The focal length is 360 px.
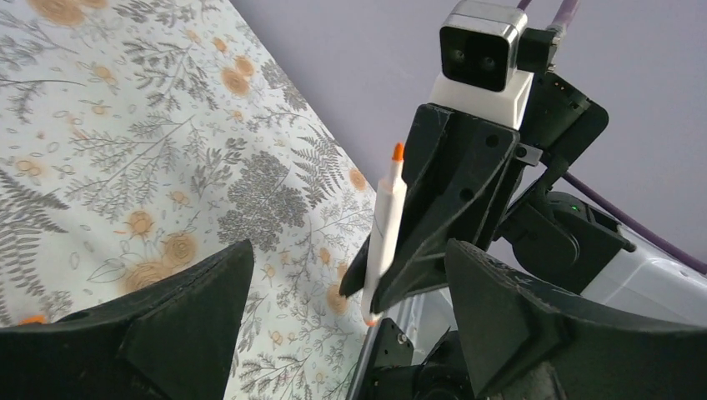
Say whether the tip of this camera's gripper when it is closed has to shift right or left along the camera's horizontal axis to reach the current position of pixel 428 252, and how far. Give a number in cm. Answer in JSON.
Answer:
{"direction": "right", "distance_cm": 4.3}

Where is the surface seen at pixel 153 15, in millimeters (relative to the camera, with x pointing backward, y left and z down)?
(-394, 224, -210)

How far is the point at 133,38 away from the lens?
0.364m

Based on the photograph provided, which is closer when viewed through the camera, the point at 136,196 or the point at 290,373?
the point at 136,196

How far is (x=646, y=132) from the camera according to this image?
1.553 feet

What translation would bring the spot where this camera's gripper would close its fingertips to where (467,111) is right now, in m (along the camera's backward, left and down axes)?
(-0.076, -0.073, -0.077)

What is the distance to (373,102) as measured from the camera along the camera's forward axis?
0.564 m

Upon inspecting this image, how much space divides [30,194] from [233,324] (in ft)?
0.760

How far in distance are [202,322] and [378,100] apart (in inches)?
20.06

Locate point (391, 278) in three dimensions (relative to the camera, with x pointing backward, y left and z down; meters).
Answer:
(-0.179, -0.018, 0.037)

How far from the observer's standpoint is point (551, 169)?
0.264 metres

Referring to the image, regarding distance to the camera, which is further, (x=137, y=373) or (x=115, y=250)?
(x=115, y=250)

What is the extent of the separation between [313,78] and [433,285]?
1.460ft

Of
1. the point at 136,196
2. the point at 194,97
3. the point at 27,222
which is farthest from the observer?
the point at 194,97

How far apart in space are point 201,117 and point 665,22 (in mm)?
541

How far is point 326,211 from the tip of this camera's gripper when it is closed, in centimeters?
35.2

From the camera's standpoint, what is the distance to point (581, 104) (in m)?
0.245

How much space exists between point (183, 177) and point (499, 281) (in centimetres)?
32.8

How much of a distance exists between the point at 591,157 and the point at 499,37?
418 mm

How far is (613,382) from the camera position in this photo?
56mm

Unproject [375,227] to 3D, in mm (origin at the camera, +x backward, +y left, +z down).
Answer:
(-170, -10, 11)

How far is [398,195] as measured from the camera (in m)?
0.157

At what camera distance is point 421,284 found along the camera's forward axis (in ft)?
0.692

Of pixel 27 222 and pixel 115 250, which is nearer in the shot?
pixel 27 222

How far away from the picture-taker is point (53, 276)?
241 millimetres

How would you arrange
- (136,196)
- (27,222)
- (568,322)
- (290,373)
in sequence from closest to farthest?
(568,322), (27,222), (136,196), (290,373)

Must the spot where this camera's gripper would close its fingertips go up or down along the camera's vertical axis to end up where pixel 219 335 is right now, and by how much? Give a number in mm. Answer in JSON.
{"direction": "down", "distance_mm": 21}
